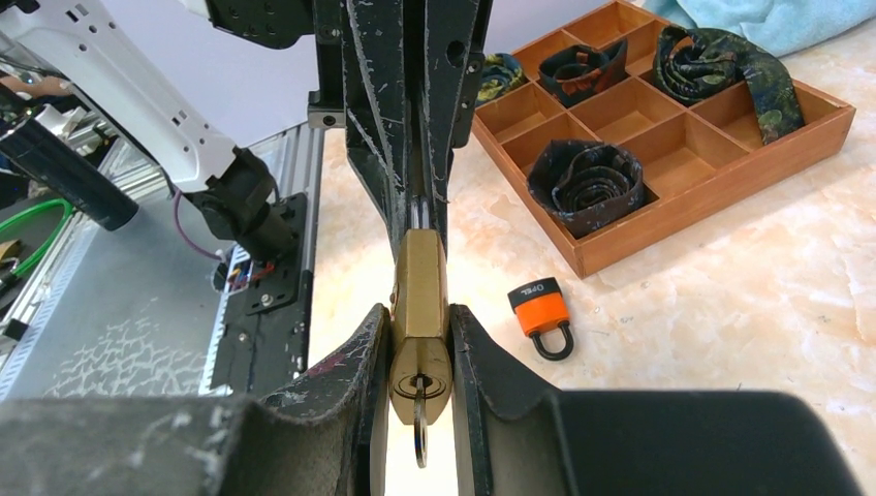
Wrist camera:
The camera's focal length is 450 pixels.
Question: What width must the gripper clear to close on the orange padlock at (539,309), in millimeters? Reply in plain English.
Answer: About 40 mm across.

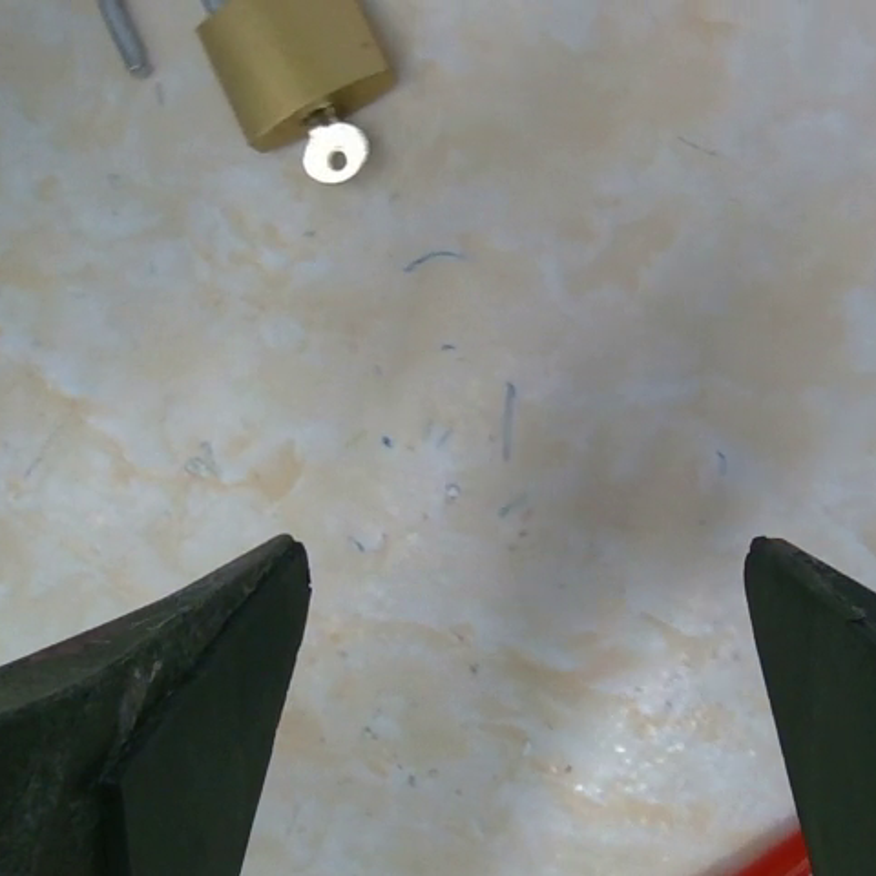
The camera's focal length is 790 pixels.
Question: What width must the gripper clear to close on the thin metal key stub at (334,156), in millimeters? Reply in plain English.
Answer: About 20 mm across.

